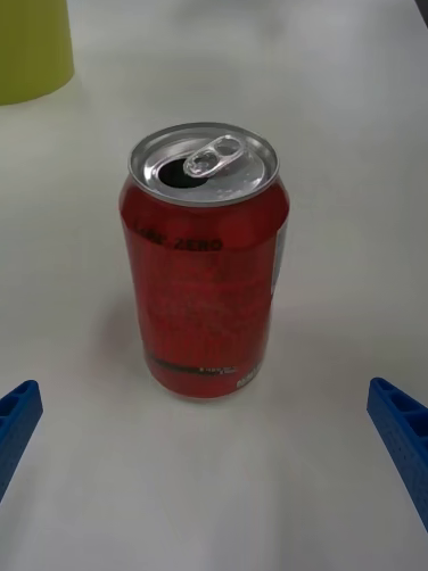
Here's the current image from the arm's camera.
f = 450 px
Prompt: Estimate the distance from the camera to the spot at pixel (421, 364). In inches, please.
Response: The camera sees the spot at pixel (421, 364) at a depth of 9.9 inches.

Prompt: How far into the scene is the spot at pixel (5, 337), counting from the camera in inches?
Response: The depth of the spot at pixel (5, 337) is 10.3 inches.

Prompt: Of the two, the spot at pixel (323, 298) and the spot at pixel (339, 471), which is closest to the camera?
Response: Of the spot at pixel (323, 298) and the spot at pixel (339, 471), nearest the camera position is the spot at pixel (339, 471).

